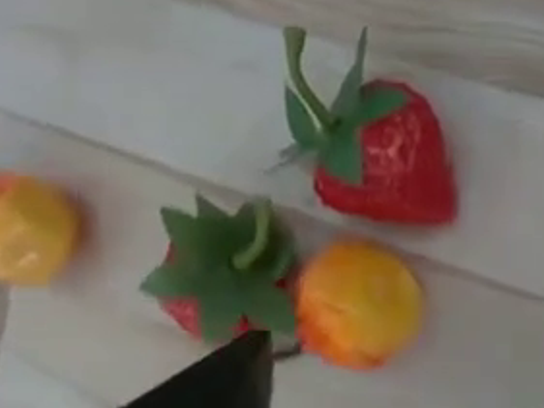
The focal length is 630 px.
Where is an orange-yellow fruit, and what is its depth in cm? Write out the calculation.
Pixel: (357, 302)
Endpoints: (295, 303), (424, 303)
Size in pixels = 424 - 295 = 129 px
True size: about 3.0 cm
Distance = focal length * true size / size in pixels = 630 * 3.0 / 129 = 14.7 cm
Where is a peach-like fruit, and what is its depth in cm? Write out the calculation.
Pixel: (14, 227)
Endpoints: (1, 283), (32, 177)
Size in pixels = sqrt((32 - 1)^2 + (283 - 177)^2) = 110 px
True size: about 3.0 cm
Distance = focal length * true size / size in pixels = 630 * 3.0 / 110 = 17.2 cm
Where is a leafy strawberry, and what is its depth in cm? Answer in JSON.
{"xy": [223, 275], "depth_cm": 14.4}
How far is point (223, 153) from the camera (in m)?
0.170
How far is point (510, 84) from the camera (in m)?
0.146
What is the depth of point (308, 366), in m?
0.171
